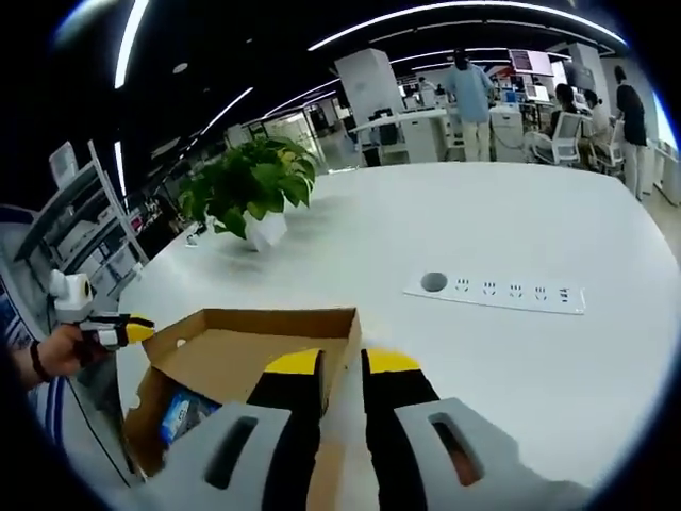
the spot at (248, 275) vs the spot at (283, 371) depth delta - 431 millimetres
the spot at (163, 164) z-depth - 4117 millimetres
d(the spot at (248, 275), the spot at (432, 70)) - 6308 millimetres
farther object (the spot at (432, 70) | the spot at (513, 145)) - the spot at (432, 70)
